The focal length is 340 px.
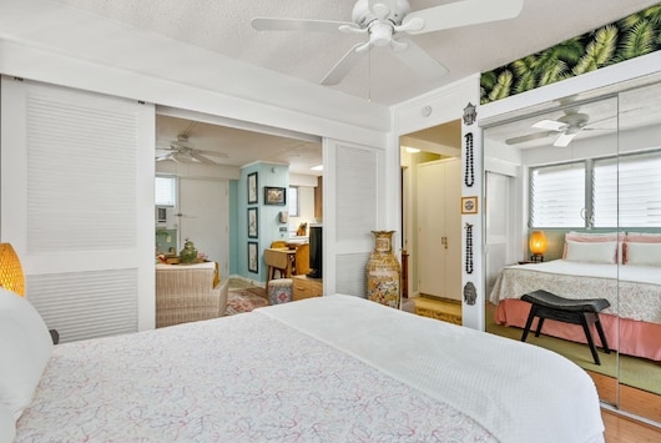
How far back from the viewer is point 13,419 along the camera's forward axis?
904 mm

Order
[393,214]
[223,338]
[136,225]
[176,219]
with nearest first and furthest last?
[223,338], [136,225], [393,214], [176,219]

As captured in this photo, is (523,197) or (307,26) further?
(523,197)

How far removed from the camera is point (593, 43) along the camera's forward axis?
2372 millimetres

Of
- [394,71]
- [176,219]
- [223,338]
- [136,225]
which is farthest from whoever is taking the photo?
[176,219]

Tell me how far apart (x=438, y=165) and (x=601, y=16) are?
9.75 feet

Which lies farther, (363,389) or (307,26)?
(307,26)

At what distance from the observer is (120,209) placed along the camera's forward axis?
247 centimetres

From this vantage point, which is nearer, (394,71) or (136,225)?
(136,225)

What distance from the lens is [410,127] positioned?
3802 millimetres

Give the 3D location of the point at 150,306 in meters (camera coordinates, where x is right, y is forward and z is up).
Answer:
(-1.33, 2.56, -0.63)

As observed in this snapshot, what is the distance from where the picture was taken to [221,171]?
6.97 metres

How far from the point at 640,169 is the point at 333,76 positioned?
2.13m

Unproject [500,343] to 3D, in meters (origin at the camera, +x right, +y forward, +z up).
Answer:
(0.76, 1.49, -0.55)

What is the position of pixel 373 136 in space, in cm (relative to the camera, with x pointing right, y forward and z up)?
(50, 387, 96)

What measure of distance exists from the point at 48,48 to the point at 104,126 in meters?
0.52

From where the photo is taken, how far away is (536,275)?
9.08ft

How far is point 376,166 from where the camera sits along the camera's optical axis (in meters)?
3.92

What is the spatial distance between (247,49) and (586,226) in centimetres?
293

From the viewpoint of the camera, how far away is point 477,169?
3.09 m

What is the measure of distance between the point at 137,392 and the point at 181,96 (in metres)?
2.22

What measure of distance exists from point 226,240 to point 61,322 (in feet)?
16.0

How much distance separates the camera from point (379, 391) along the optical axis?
1.11 meters
